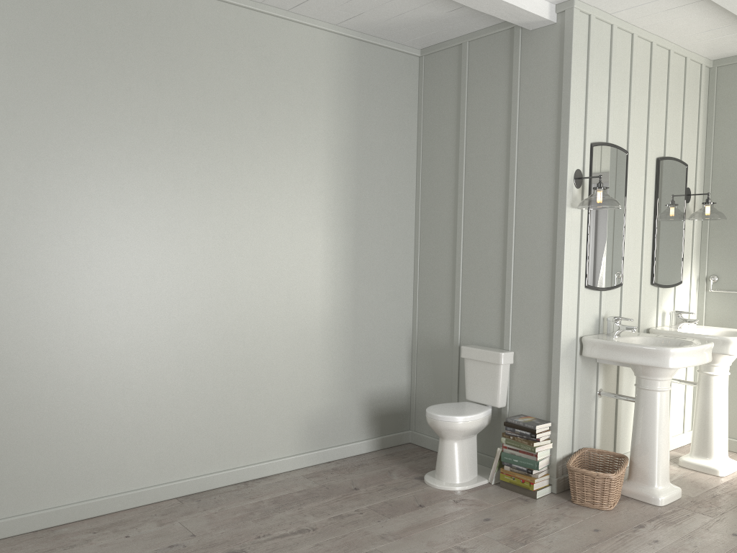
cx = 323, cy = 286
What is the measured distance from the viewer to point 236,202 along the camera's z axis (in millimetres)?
3632

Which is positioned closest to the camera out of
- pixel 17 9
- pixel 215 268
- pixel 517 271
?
pixel 17 9

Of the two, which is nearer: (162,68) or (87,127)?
(87,127)

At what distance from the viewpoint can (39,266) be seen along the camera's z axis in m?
3.01

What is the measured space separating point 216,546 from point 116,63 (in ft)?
7.84

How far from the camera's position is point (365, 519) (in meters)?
3.26

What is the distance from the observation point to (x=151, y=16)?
3.27m

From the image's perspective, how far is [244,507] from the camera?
3.38m

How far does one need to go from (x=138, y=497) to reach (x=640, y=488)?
2.78 m

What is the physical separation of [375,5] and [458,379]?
2.38 m

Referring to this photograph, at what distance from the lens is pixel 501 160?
3.92 meters

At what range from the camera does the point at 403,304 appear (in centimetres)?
448

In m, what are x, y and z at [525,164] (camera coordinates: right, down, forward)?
(1.20, -0.72, 3.78)

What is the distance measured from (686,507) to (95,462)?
318 centimetres

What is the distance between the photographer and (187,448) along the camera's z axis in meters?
3.53

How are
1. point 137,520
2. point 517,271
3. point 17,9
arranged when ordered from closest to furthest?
point 17,9
point 137,520
point 517,271

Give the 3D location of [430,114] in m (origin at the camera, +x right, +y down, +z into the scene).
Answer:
(0.74, -1.19, 4.38)

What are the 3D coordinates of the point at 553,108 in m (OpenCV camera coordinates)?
(1.31, -1.01, 3.62)

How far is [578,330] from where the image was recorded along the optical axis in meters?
3.70

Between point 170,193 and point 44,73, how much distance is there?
0.81 meters

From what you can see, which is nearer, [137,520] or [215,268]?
[137,520]

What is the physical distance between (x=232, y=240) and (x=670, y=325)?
300cm

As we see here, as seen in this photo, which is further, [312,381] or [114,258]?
[312,381]
